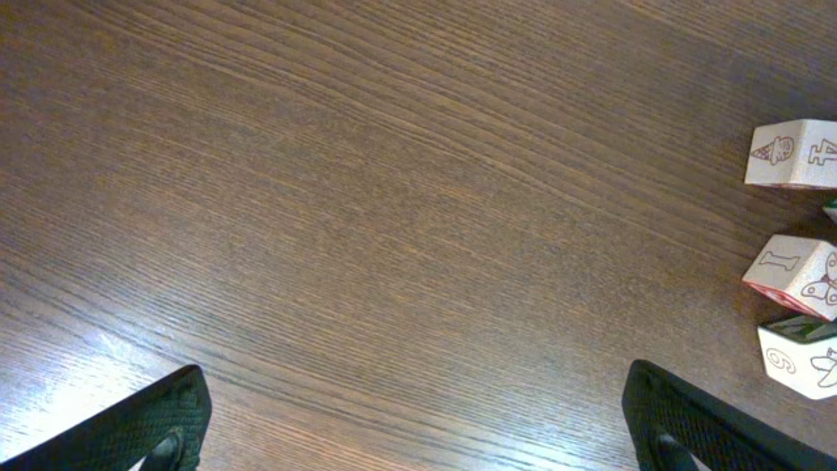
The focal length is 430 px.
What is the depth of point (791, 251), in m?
0.215
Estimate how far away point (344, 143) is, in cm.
22.7
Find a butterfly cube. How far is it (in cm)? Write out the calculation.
Position in the image: (791, 162)
Edge pixels: (791, 122), (791, 187)
Size in pixels = 187 − 122 = 65 px
True size ≈ 3.2 cm
Depth = focal length × true size ÷ size in pixels = 430 × 3.2 ÷ 65 = 21.2 cm
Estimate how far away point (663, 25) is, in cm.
22.2
